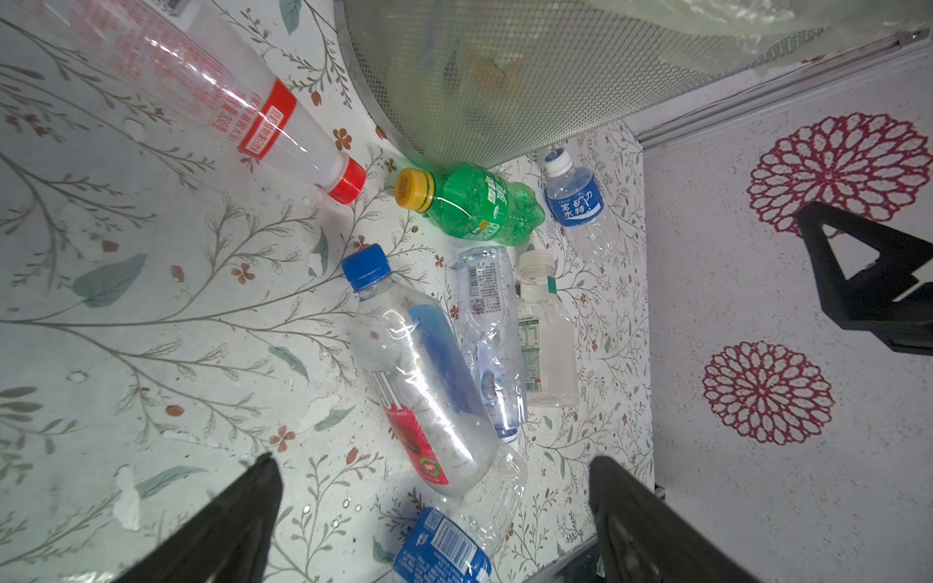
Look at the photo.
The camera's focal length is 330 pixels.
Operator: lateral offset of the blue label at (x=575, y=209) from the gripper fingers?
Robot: 17.1 cm to the right, approximately.
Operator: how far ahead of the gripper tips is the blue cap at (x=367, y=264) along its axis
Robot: Estimated 13.7 cm.
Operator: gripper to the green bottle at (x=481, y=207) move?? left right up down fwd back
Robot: Looks like 3.1 cm to the right, 2.1 cm up and 21.4 cm forward.
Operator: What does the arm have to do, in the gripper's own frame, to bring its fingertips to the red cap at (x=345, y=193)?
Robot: Using the gripper's own axes, the move from the fingertips to the red cap at (x=345, y=193) is 7.0 cm to the left, 4.0 cm up and 17.2 cm forward.
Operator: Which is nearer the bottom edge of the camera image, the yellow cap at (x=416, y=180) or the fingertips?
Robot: The fingertips are closer to the bottom edge than the yellow cap at (x=416, y=180).
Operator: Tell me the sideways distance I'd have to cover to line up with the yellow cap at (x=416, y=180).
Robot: 2.1 cm to the left to line up with the yellow cap at (x=416, y=180).
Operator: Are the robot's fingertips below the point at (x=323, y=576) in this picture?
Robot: No.
